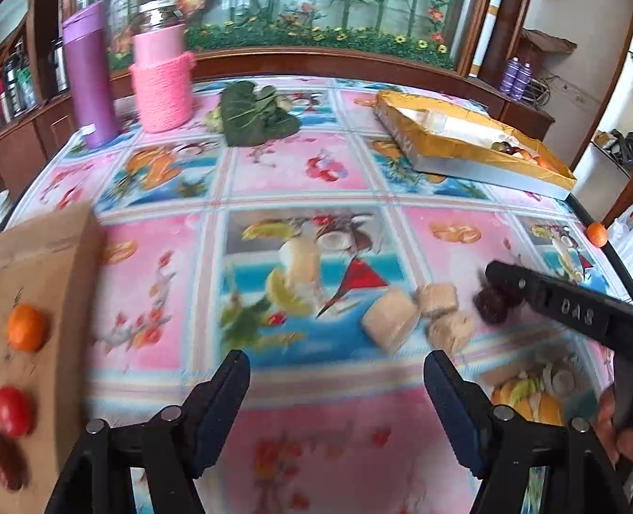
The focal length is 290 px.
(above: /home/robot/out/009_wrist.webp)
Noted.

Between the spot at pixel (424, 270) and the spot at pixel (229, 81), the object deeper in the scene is the spot at pixel (229, 81).
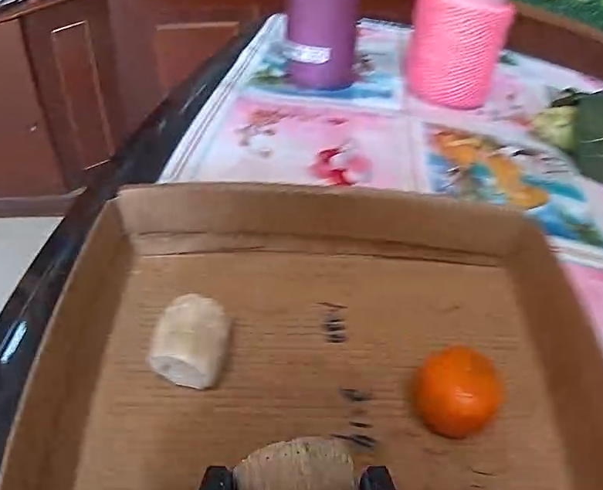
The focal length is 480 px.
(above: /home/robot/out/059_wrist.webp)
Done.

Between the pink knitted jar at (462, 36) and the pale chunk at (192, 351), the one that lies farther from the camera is the pink knitted jar.
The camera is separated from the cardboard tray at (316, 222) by 22.4 centimeters.
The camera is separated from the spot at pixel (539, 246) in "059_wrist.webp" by 20.7 centimeters.
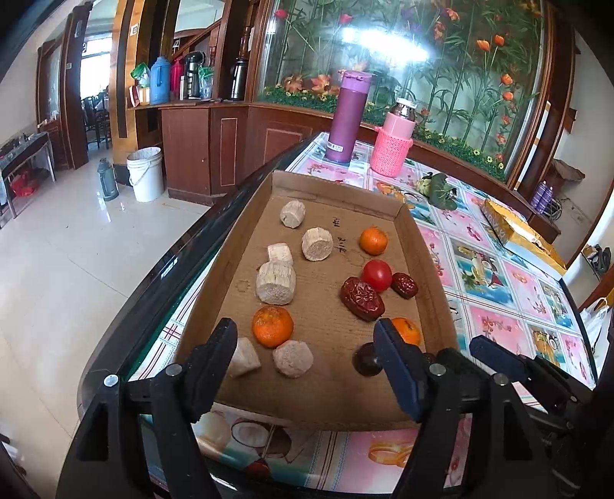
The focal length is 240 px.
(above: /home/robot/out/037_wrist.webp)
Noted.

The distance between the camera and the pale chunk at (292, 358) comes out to 14.8 centimeters.
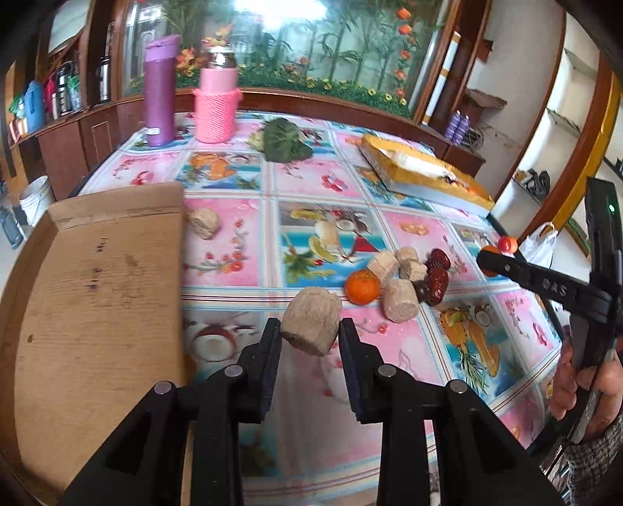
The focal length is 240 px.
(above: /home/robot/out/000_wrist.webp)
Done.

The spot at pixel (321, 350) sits 11.4 centimeters from the camera.
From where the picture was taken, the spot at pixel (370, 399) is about 6.8 centimeters away.
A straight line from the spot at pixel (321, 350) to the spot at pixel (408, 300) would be 10.2 centimeters long.
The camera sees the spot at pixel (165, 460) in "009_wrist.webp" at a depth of 5.2 centimeters.
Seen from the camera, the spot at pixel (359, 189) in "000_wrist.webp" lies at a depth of 35.2 centimeters.
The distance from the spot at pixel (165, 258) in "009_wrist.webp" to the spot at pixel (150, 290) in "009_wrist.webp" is 2.8 centimeters.
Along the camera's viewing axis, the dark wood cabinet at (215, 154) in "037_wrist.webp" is 133.1 centimeters out.
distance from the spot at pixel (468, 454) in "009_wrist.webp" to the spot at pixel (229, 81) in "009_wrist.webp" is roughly 56.7 centimeters
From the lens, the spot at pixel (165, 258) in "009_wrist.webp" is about 18.8 centimeters away.
